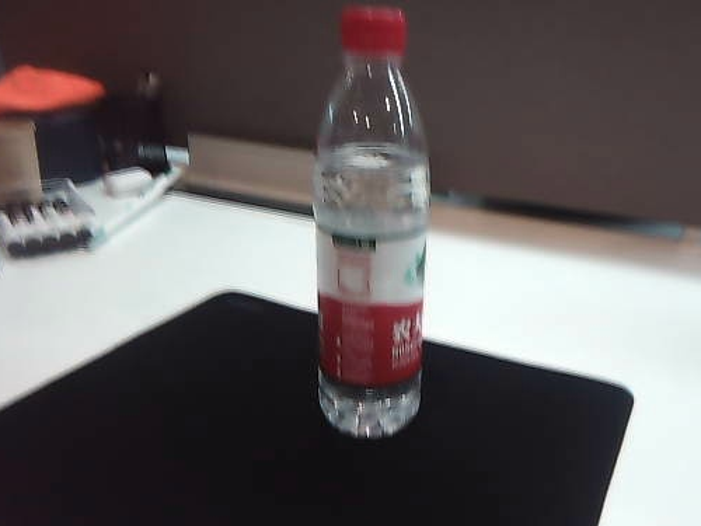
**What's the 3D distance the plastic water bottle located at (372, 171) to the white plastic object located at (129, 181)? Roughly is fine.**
It comes to 62 cm.

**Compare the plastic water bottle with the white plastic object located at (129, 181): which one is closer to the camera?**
It's the plastic water bottle.

